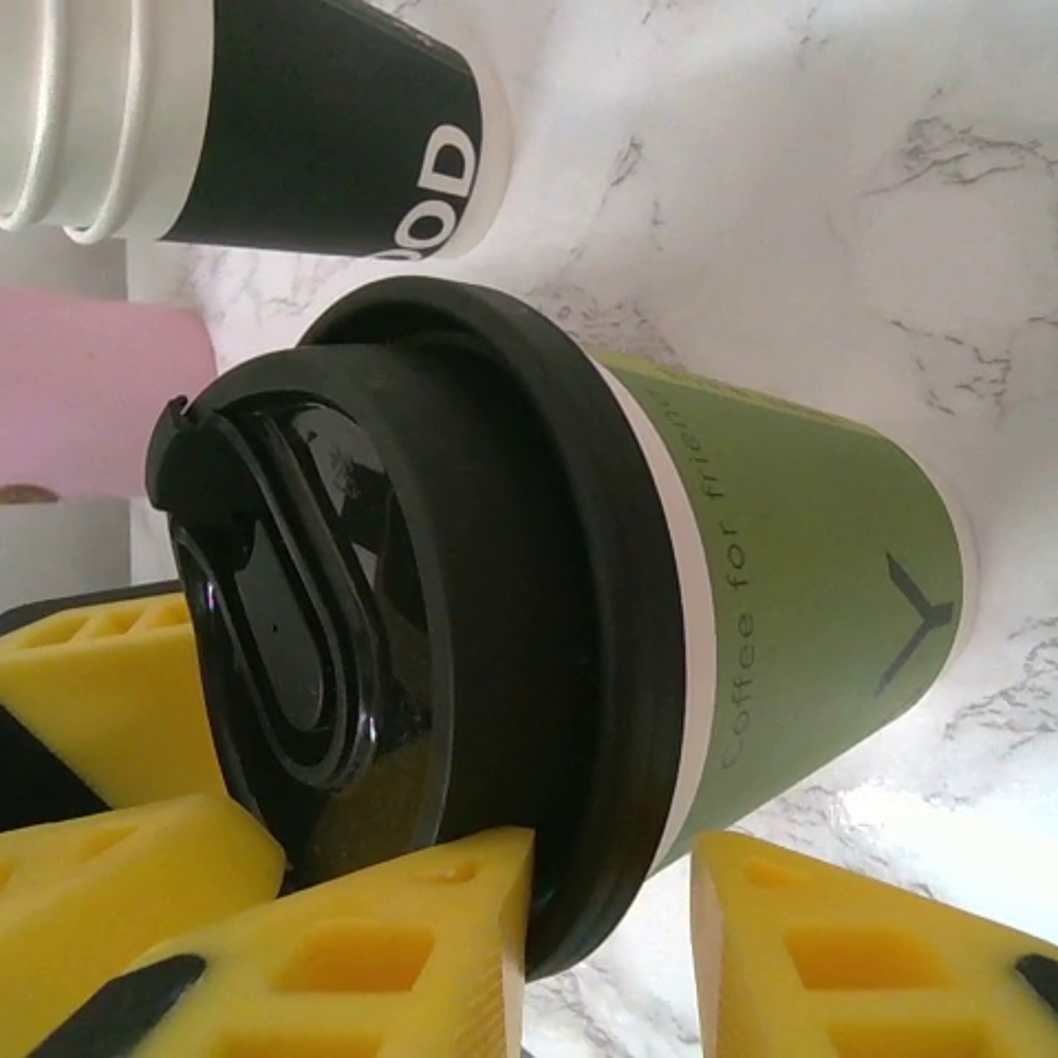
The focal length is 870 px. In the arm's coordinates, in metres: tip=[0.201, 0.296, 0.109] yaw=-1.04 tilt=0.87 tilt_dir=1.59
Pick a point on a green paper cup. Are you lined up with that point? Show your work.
Green paper cup: at (787, 574)
Going straight down, the gripper lands at: (615, 871)
Offset right in the picture ≈ 0.004 m
Offset up in the picture ≈ 0.031 m
Picture right, in the arm's axes = (cos(yaw), sin(yaw)) = (cos(-1.04), sin(-1.04)) = (0.506, -0.862)
Picture up, in the arm's axes = (-sin(yaw), cos(yaw)) = (0.862, 0.506)
Move = offset right × picture right + offset up × picture up = 0.004 × (0.506, -0.862) + 0.031 × (0.862, 0.506) = (0.029, 0.012) m
Target = tip + move = (0.201, 0.296) + (0.029, 0.012) = (0.230, 0.308) m
Length of the move = √(0.029² + 0.012²) = 0.031 m
Lined up (within 0.02 m)? 0.031 ≥ 0.02, so no
